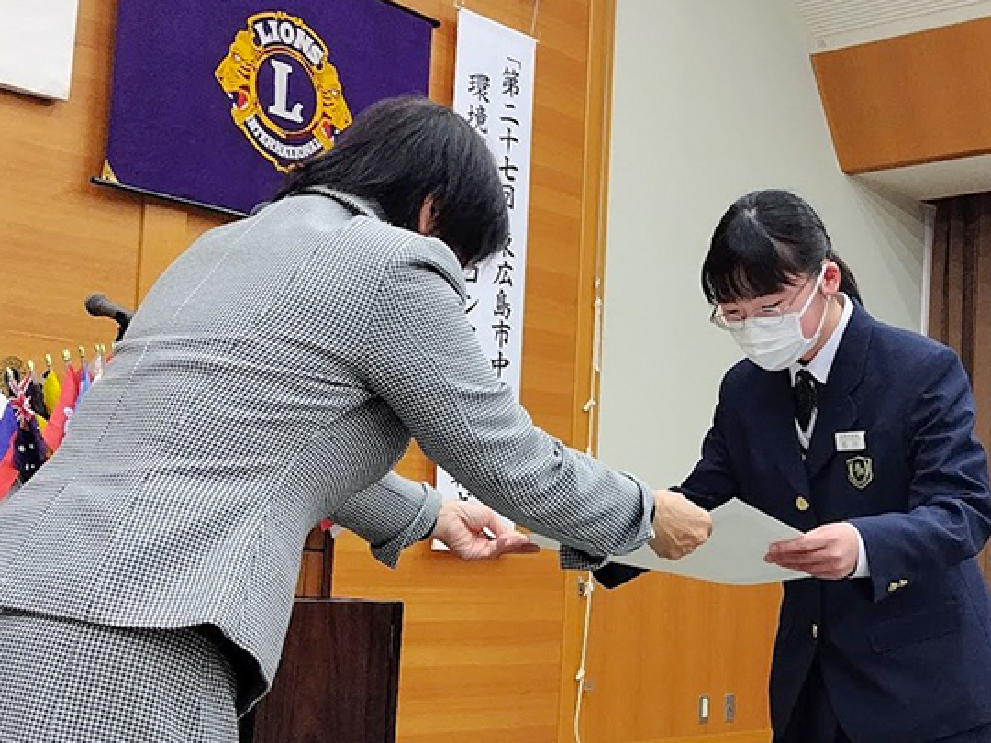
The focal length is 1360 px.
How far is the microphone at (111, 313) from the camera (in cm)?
229.3
